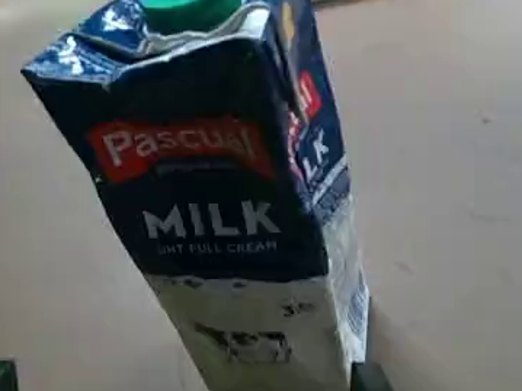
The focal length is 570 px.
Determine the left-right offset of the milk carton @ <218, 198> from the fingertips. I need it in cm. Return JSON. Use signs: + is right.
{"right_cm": 0.8}
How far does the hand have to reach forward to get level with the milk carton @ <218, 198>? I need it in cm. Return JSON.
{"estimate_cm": 2.2}
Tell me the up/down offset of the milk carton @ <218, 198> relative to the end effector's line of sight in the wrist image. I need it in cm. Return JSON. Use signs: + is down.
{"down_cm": -4.4}
